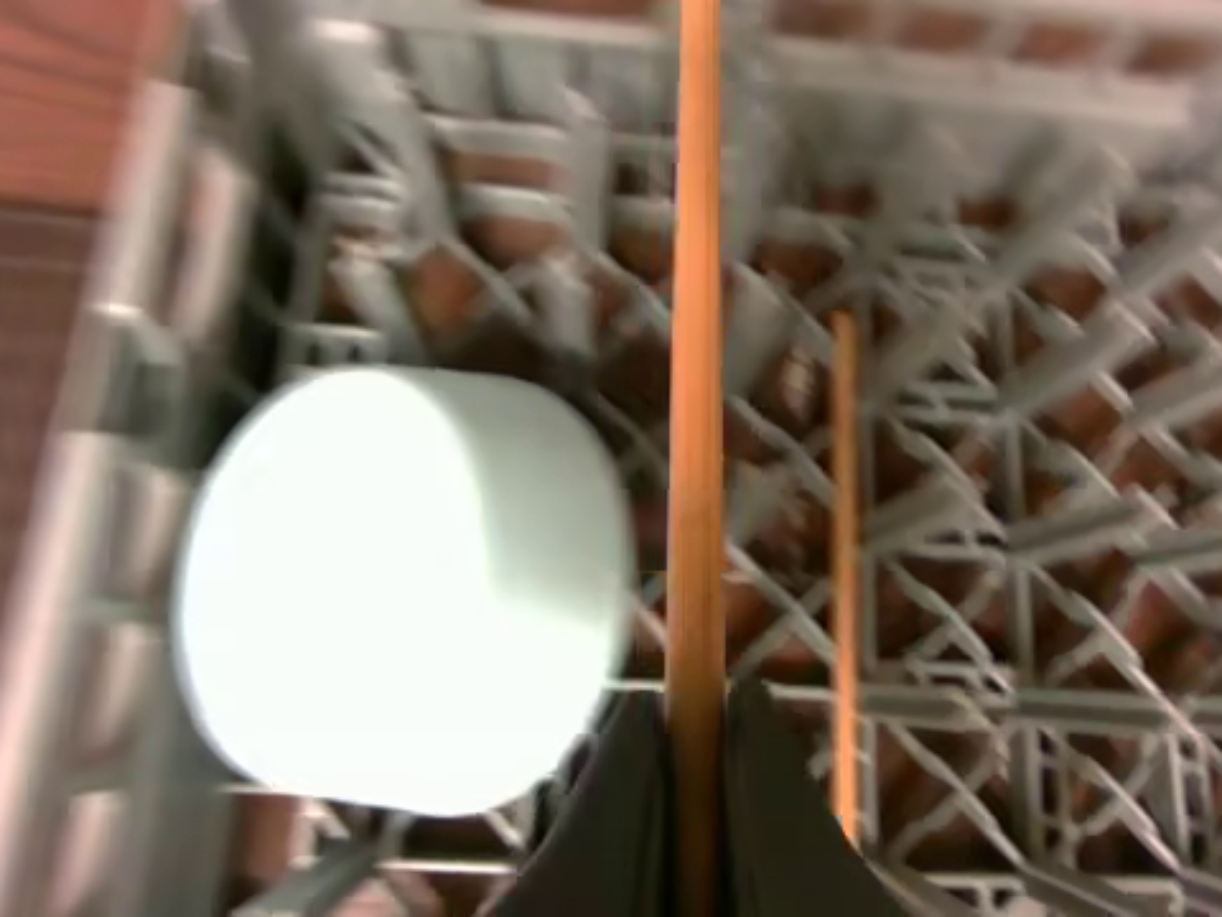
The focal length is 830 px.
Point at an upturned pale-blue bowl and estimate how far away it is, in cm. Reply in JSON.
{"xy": [398, 587], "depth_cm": 16.8}
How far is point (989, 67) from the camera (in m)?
0.277
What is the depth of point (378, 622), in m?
0.168
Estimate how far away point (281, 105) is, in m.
0.267
